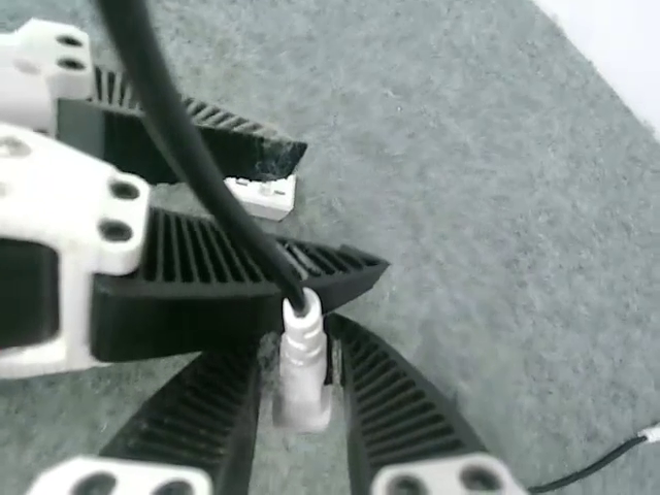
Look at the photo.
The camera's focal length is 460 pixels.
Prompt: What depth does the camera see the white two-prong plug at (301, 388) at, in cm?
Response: 11.6 cm

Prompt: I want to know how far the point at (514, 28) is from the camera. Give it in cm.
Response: 37.3 cm

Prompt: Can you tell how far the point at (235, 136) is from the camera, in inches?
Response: 5.6 in

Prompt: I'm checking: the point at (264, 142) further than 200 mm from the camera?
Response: Nope

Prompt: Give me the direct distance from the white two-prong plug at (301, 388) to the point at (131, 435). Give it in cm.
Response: 4.4 cm

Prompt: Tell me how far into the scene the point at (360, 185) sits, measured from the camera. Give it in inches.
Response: 11.6 in

